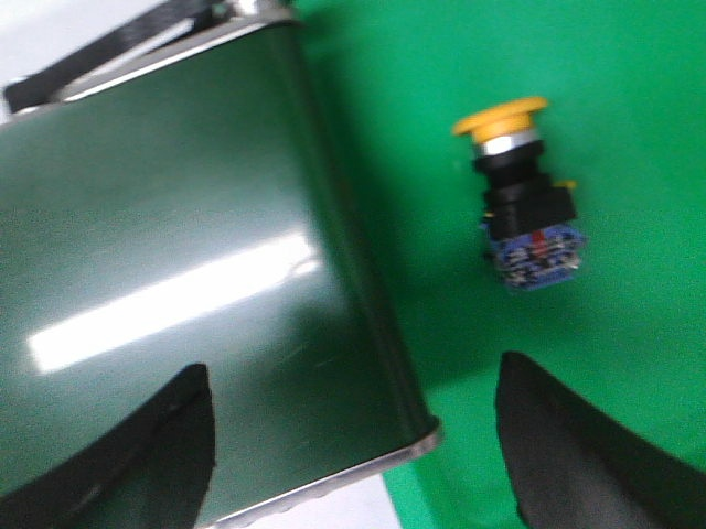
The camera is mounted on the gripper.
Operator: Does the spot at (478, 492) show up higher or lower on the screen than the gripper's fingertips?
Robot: Lower.
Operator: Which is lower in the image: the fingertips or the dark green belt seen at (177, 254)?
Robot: The fingertips.
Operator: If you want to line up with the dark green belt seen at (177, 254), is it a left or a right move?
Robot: Left.
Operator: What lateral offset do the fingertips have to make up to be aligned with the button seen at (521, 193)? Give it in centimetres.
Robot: Right by 6.5 centimetres.
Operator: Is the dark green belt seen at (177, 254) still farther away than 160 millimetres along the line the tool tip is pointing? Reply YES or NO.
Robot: NO.
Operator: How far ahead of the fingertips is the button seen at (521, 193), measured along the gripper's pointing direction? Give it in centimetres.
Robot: About 11.7 centimetres.
